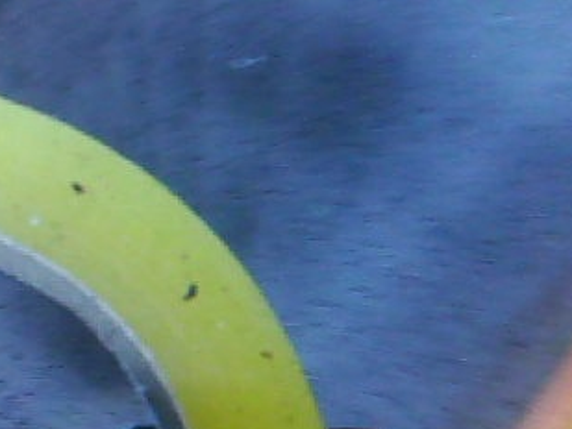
Prompt: What's the camera depth reading for point 310,182? (in cm)
Response: 32.4cm.

Prompt: Point 267,330 or point 158,78: which one is nearer the camera?
Response: Point 267,330.

Prompt: Judge whether point 535,265 lies more than 10cm away from the camera. (yes/no)
Response: Yes.

Prompt: Distance of point 67,130 from the lens? (in cm)
Response: 10.1cm.

Prompt: Quick one: depth of point 237,54? (in cm)
Response: 33.6cm.

Prompt: the depth at point 182,391? (in cm)
Response: 10.0cm.

